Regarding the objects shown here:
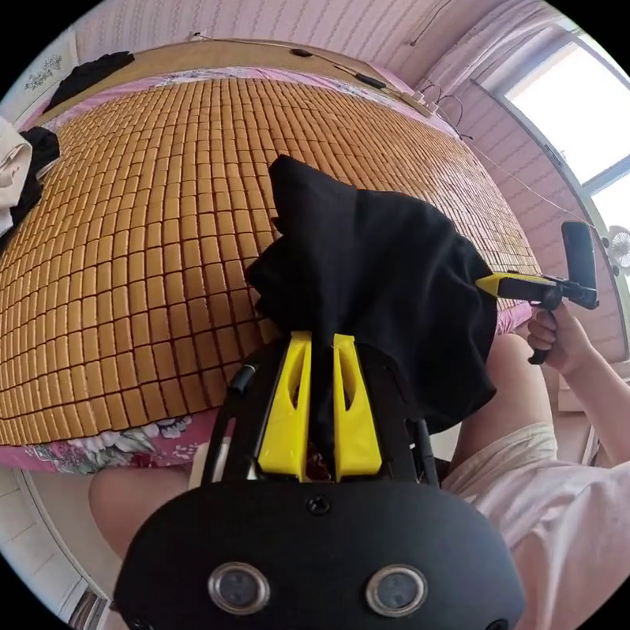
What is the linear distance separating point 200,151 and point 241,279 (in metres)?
0.307

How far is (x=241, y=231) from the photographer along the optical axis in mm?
314

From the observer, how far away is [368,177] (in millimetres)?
446

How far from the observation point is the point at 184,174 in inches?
12.45

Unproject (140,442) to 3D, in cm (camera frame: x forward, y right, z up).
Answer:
(20.0, -22.3, -15.4)

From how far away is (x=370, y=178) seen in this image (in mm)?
446

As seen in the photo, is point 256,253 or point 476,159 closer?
point 256,253

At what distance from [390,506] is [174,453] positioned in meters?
0.305

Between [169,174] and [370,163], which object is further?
[370,163]

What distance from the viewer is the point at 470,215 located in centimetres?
57.6

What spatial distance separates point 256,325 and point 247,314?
1.9 centimetres

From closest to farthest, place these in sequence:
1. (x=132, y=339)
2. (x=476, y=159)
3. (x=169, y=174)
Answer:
1. (x=132, y=339)
2. (x=169, y=174)
3. (x=476, y=159)

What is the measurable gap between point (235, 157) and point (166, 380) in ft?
1.342

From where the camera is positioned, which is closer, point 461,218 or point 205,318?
point 205,318

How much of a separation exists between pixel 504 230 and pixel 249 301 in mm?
1002

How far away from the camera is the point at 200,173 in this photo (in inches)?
12.85

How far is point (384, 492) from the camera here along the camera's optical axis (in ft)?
0.146

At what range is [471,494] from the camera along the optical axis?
0.213 metres

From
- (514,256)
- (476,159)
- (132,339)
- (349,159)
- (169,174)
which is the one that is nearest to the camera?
(132,339)

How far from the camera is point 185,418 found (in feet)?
0.744

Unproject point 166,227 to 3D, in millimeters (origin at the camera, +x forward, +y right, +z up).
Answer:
(278, -222, 133)

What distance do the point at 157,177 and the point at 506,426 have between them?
2.554ft

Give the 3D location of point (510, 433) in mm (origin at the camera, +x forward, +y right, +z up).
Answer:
(263, 347, -205)
